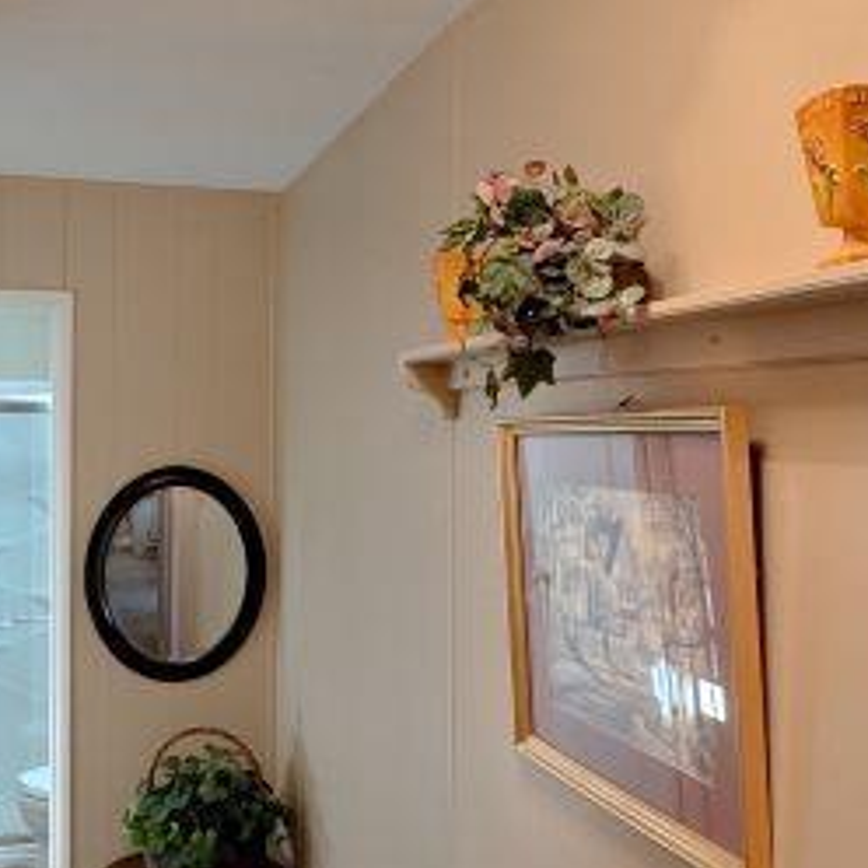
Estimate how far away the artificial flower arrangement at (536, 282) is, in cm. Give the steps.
Opposite edges: (528, 161), (527, 398)
True span ≈ 28.1 cm
Apparent span = √((528 − 527)² + (398 − 161)²) = 237 px
Focal length ≈ 1180 px
Depth = focal length × true span / apparent span = 1180 × 28.1 / 237 = 139.9 cm
